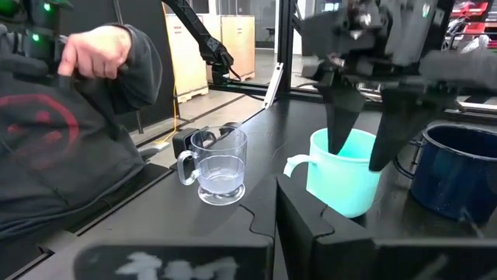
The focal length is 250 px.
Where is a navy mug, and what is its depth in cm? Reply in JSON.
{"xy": [454, 176], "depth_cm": 28.7}
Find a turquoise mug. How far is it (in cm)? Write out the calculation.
Position in the image: (342, 182)
Edges: (310, 141), (376, 188)
Size in the image = √((376 - 310)² + (188 - 141)²) = 81 px
True size ≈ 9.4 cm
Distance = focal length × true size / size in the image = 250 × 9.4 / 81 = 29.0 cm
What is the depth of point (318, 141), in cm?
31.7
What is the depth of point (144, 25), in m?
2.405
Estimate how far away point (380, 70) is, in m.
0.224
